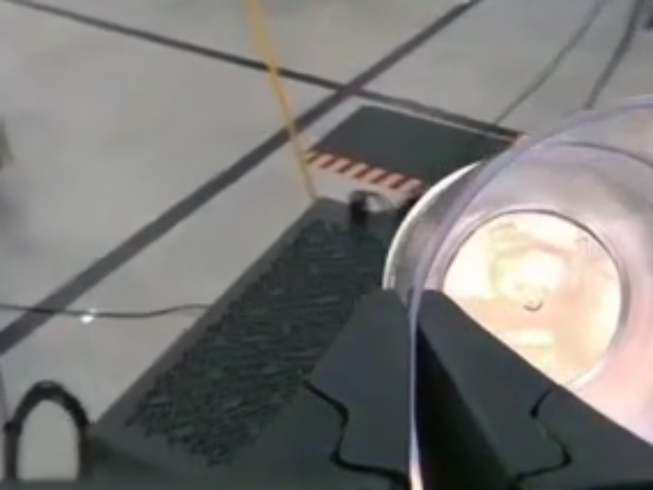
* **the spot at pixel column 58, row 268 depth from viewpoint:** 2.12 metres.
* **range to the spot at pixel column 12, row 403:** 1.71 metres.
* **the spot at pixel column 173, row 332 camera depth:** 1.90 metres.
* **lens-to-spot at pixel column 536, row 83 distance:** 3.13 metres.
* **the spot at pixel column 339, row 51 depth:** 3.43 metres.
